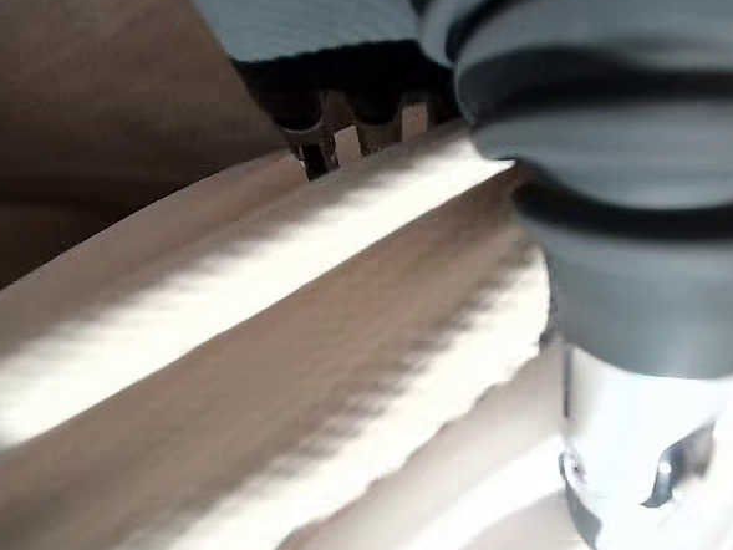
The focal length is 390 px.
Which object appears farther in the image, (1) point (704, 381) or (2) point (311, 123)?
(2) point (311, 123)

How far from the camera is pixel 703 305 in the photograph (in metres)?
0.077

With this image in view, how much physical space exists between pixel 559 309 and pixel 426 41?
7.3 cm

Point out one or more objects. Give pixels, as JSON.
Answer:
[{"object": "duvet", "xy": [291, 357]}]

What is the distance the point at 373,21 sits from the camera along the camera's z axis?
3.70 inches

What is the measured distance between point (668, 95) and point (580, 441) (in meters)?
0.109

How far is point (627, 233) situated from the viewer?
0.243 feet

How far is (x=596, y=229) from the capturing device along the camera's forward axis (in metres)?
0.078

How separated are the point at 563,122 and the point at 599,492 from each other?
0.134 metres

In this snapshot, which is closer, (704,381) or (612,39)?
(612,39)

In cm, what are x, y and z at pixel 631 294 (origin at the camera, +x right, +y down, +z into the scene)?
(5.7, 0.4, 8.1)

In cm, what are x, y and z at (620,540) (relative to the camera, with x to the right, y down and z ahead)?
(10.8, 11.3, 15.3)

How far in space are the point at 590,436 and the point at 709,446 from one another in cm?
4.3

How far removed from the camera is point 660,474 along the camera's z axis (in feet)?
0.396

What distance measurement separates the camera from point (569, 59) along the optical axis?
0.066m

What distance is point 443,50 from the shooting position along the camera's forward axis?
0.084 m

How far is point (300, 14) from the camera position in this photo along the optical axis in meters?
0.099
